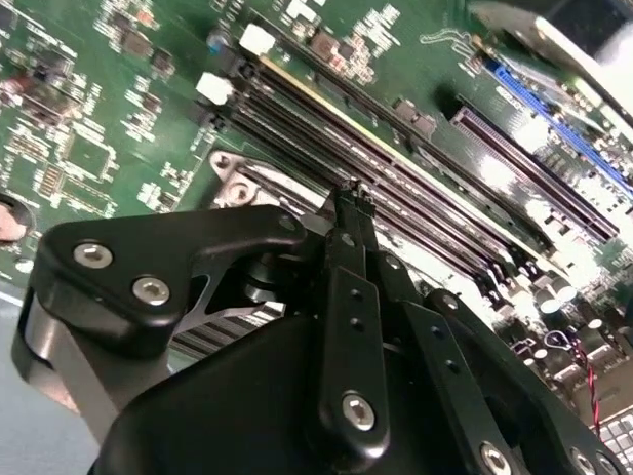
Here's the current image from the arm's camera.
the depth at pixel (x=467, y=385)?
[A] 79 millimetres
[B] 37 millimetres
A
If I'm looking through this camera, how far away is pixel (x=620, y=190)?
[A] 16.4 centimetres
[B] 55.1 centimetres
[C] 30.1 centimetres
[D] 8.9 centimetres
A
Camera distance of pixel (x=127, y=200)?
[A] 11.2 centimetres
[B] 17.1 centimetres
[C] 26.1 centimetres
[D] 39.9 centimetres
B
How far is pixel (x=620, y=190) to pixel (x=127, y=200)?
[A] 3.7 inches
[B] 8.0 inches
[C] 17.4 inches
B
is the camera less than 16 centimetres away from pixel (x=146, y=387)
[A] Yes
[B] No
A
